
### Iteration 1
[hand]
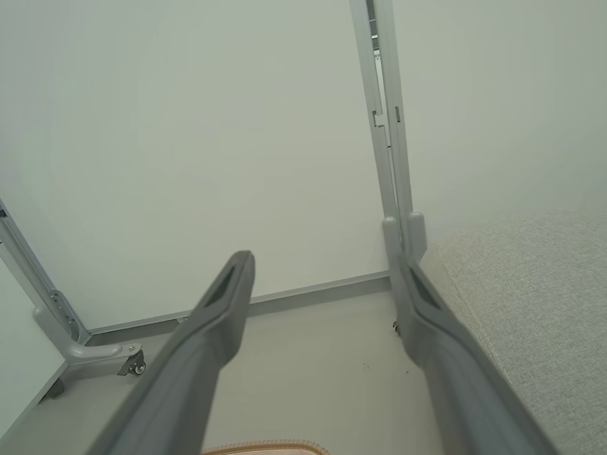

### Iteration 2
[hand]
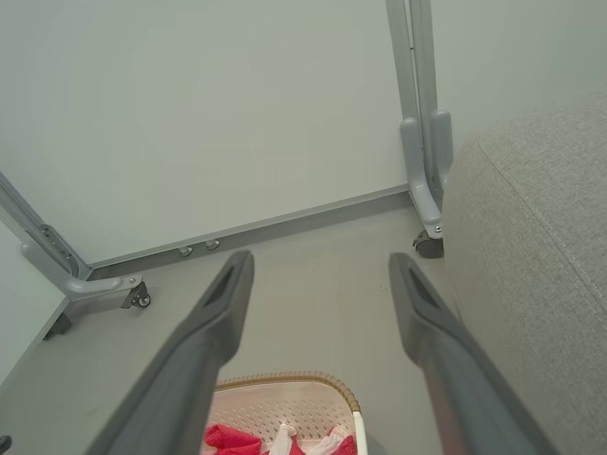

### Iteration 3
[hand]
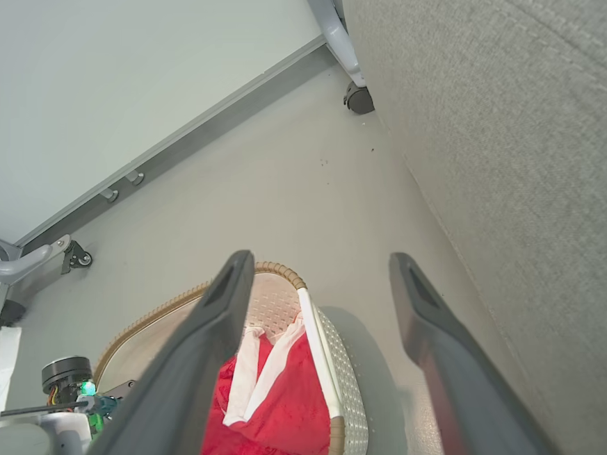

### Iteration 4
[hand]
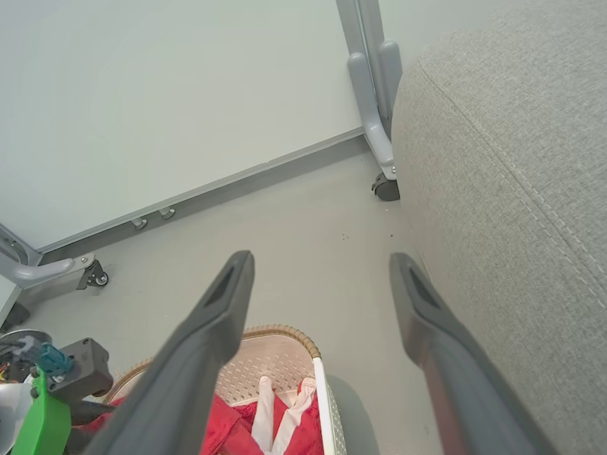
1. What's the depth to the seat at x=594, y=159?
7.0 inches
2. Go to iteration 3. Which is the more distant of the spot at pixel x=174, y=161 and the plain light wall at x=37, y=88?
The spot at pixel x=174, y=161
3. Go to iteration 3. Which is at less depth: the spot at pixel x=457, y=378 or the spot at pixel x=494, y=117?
The spot at pixel x=457, y=378
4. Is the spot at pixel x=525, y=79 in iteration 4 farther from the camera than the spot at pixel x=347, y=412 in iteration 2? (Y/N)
N
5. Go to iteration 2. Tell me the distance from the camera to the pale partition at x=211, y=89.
27.9 inches
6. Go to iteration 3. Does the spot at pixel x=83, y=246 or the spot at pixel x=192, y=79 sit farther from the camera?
The spot at pixel x=83, y=246
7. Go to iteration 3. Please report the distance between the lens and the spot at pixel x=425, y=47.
7.6 inches
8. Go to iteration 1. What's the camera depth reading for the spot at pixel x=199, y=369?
2.8 inches
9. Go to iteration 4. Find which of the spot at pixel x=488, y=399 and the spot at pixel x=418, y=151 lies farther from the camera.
The spot at pixel x=418, y=151
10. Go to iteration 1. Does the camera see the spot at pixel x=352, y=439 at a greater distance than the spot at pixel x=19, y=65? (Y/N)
N
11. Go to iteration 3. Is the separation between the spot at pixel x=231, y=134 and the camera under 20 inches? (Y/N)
N
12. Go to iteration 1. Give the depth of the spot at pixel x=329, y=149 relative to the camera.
31.9 inches
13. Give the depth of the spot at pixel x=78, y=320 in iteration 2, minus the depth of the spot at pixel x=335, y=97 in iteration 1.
6.6 inches
